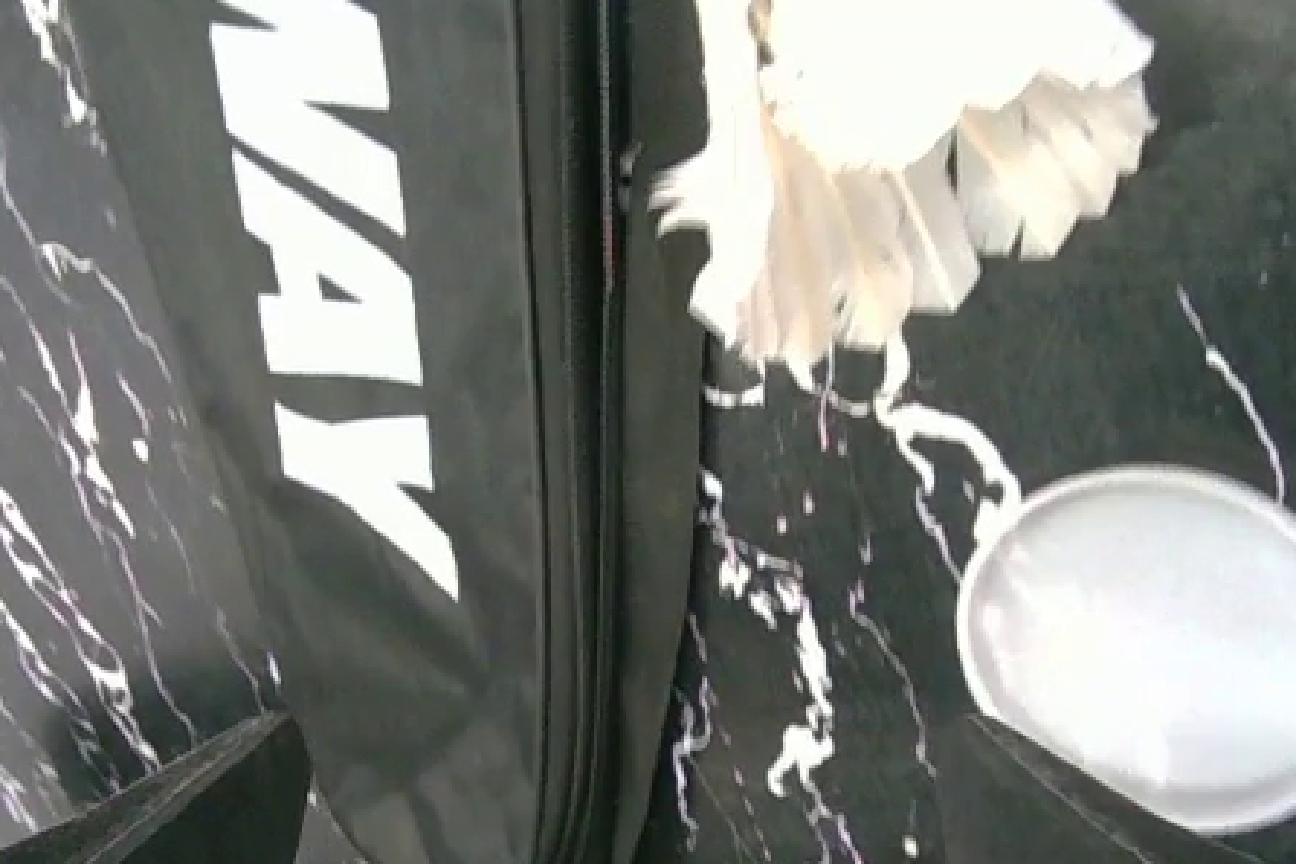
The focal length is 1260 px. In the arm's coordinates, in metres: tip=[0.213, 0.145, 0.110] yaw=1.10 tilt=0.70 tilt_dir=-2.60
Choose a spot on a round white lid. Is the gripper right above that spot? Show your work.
Round white lid: pixel (1166, 639)
Where the gripper would land: (959, 469)
Offset right in the picture: about 0.039 m
Offset up in the picture: about -0.021 m
Picture right, in the arm's axes = (cos(yaw), sin(yaw)) = (cos(1.10), sin(1.10)) = (0.454, 0.891)
Picture up, in the arm's axes = (-sin(yaw), cos(yaw)) = (-0.891, 0.454)
Move = offset right * picture right + offset up * picture up = 0.039 * (0.454, 0.891) + (-0.021) * (-0.891, 0.454) = (0.036, 0.025) m
Goal = tip + move = (0.213, 0.145) + (0.036, 0.025) = (0.249, 0.170) m
Length of the move = sqrt(0.036^2 + 0.025^2) = 0.044 m
Lined up (within 0.02 m)? 0.044 >= 0.02, so no
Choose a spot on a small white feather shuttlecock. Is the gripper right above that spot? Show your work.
Small white feather shuttlecock: pixel (917, 62)
Where the gripper would land: (959, 469)
Offset right in the picture: about 0.006 m, after correcting for the viewing angle (in raw pixels, the point is left of the landing spot)
Offset up in the picture: about 0.072 m
Picture right, in the arm's axes = (cos(yaw), sin(yaw)) = (cos(1.10), sin(1.10)) = (0.454, 0.891)
Picture up, in the arm's axes = (-sin(yaw), cos(yaw)) = (-0.891, 0.454)
Move = offset right * picture right + offset up * picture up = 0.006 * (0.454, 0.891) + 0.072 * (-0.891, 0.454) = (-0.061, 0.038) m
Goal = tip + move = (0.213, 0.145) + (-0.061, 0.038) = (0.152, 0.183) m
Length of the move = sqrt((-0.061)^2 + 0.038^2) = 0.072 m
Lined up (within 0.02 m)? 0.072 >= 0.02, so no
